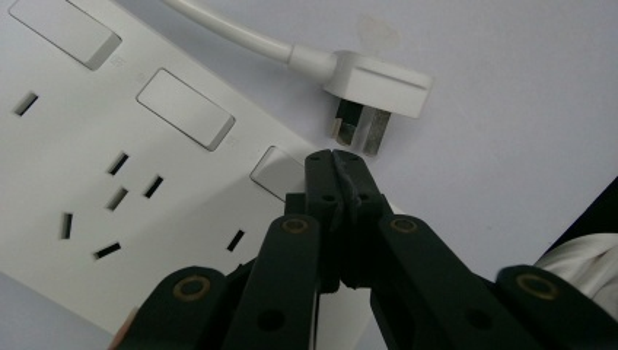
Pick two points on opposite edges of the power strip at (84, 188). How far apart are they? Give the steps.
Actual span: about 8.4 cm
Opposite edges: (19, 279), (182, 52)
Apparent span = sqrt((182 - 19)^2 + (279 - 52)^2) = 279 px
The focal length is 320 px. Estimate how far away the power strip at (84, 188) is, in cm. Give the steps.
Distance from the camera = focal length * actual span / apparent span = 320 * 8.4 / 279 = 9.6 cm
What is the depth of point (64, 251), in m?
0.09
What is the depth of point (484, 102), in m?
0.16
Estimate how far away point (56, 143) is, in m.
0.10
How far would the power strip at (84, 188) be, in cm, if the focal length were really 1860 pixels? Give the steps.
Distance from the camera = focal length * actual span / apparent span = 1860 * 8.4 / 279 = 56.0 cm
